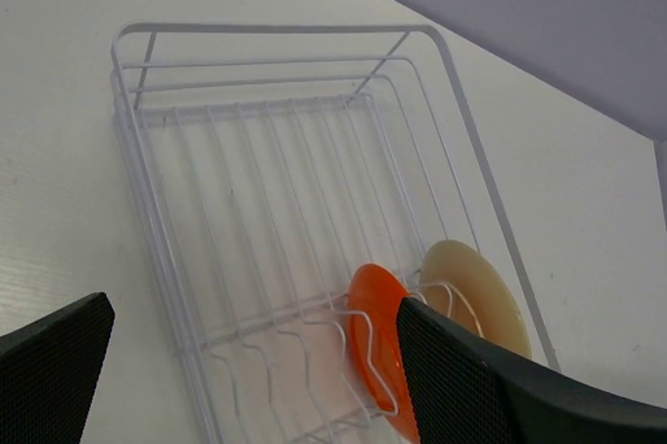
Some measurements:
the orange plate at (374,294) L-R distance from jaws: right 3.2 inches
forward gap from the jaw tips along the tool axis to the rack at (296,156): 11.6 inches
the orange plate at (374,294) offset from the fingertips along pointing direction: 5.3 inches
